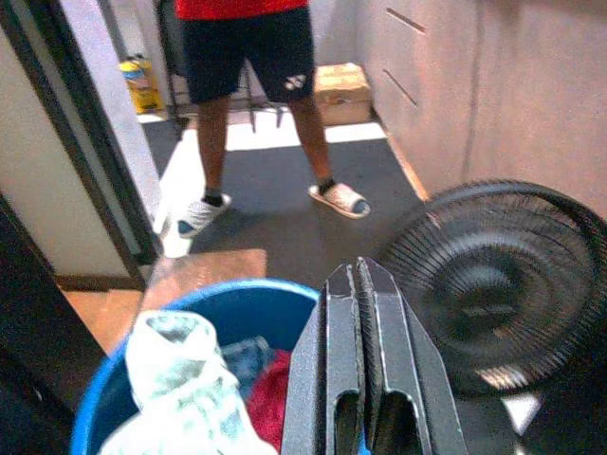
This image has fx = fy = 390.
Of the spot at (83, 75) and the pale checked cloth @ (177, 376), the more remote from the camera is the spot at (83, 75).
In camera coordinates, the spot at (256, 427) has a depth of 492 millimeters.
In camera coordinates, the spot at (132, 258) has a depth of 1195 millimeters.
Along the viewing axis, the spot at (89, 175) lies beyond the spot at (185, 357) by 582 millimeters.
